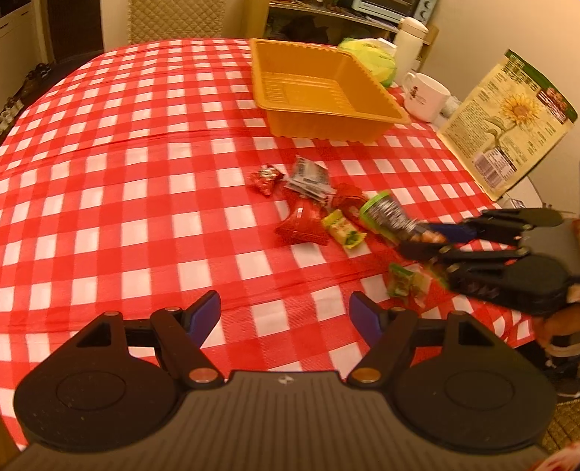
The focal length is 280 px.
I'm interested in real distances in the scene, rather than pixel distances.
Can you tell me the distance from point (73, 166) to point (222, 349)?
29.0 cm

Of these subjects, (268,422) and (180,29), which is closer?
(268,422)

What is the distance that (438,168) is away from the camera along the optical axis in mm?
418

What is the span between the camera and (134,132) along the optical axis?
318mm

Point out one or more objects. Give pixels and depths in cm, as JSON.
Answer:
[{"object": "yellow-green packet", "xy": [343, 231], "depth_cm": 28.6}, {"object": "small red packet", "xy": [265, 179], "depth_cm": 29.8}, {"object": "orange tray", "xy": [322, 93], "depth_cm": 46.8}, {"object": "grey packet", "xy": [308, 179], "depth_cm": 26.5}, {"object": "green-capped snack pack", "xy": [386, 212], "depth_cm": 24.2}, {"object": "larger red packet", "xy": [302, 223], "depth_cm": 26.1}]

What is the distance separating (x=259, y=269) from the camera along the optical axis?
0.835ft

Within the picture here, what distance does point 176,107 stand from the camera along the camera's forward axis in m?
0.366

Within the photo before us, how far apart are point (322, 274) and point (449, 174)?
0.326 m

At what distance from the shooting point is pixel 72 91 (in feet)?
1.167

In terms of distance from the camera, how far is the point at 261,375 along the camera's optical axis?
61 mm

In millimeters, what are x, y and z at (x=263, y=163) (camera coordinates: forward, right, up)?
(330, -32, 88)

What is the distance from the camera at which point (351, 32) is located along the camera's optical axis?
3.864 ft

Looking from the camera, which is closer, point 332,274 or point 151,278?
point 151,278

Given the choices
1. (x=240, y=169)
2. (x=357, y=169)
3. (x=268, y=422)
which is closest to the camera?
(x=268, y=422)

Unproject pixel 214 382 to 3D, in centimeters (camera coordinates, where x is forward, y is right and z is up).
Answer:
(5.8, -1.8, -3.5)

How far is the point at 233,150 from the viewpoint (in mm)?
332

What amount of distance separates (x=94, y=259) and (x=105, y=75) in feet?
1.426

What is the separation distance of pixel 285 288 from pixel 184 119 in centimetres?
27.9
